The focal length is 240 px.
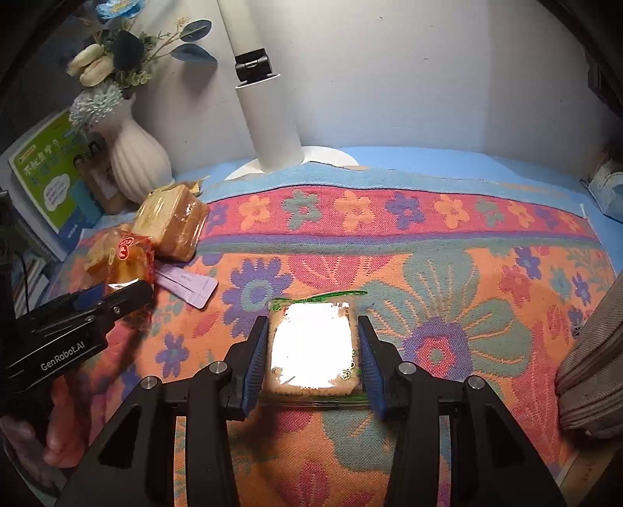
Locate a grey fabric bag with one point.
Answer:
(592,371)

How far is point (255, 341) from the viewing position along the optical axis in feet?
0.307

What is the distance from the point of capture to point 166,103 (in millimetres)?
254

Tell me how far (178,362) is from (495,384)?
0.621 feet

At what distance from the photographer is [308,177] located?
0.175 m

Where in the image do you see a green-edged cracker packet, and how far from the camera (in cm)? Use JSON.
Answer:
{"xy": [312, 351], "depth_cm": 10.1}

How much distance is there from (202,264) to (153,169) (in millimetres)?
213

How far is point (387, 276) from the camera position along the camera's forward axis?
0.457ft

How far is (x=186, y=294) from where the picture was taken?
0.521 feet

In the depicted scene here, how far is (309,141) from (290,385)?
282 millimetres

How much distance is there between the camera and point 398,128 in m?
0.250

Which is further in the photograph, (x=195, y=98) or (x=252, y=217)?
(x=195, y=98)

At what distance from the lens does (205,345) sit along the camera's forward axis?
0.444 feet

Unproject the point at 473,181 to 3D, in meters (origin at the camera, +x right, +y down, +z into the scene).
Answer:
(0.147, -0.070, 0.170)

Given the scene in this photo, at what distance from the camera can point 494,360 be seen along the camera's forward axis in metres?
0.092

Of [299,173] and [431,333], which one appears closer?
[431,333]

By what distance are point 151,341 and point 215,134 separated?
28.9 cm

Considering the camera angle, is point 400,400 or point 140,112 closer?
point 400,400

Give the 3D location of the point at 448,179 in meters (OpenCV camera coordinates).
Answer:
(0.119, -0.069, 0.173)
